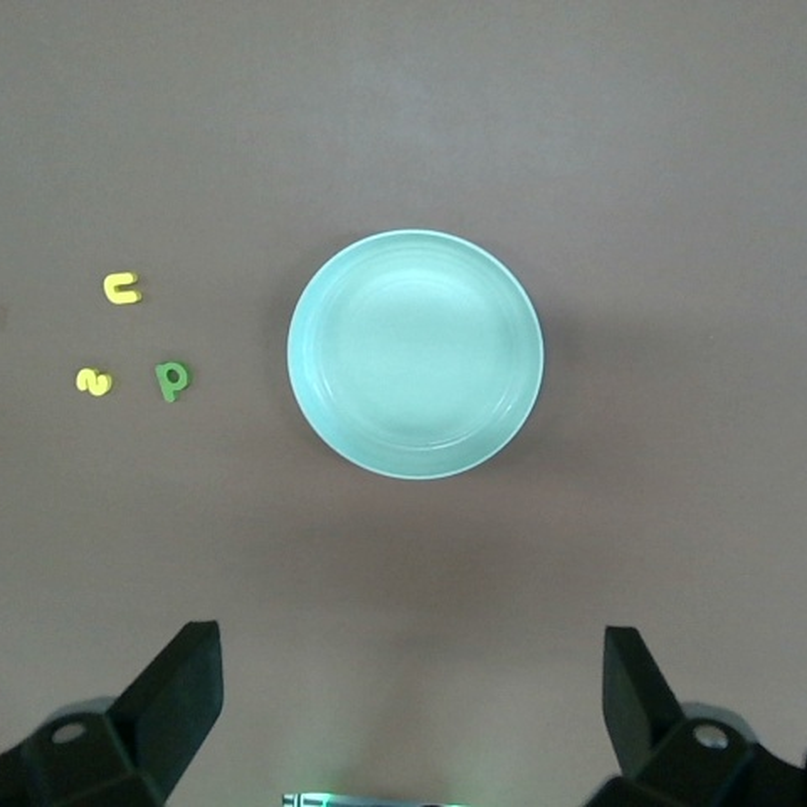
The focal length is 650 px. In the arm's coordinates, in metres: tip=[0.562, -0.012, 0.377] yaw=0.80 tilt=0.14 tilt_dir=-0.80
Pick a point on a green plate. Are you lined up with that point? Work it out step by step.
Green plate: at (414, 357)
Where the gripper would land: (444, 361)
Gap right in the image ≈ -0.025 m
Gap up in the image ≈ 0.002 m
Image right, in the arm's axes = (cos(yaw), sin(yaw)) = (cos(0.80), sin(0.80)) = (0.697, 0.717)
Image up, in the arm's axes = (-sin(yaw), cos(yaw)) = (-0.717, 0.697)
Move = gap right × image right + gap up × image up = -0.025 × (0.697, 0.717) + 0.002 × (-0.717, 0.697) = (-0.019, -0.017) m
New position = tip + move = (0.562, -0.012) + (-0.019, -0.017) = (0.543, -0.029) m
Length of the move = √((-0.019)² + (-0.017)²) = 0.025 m
Lined up (within 0.02 m)? 0.025 ≥ 0.02, so no
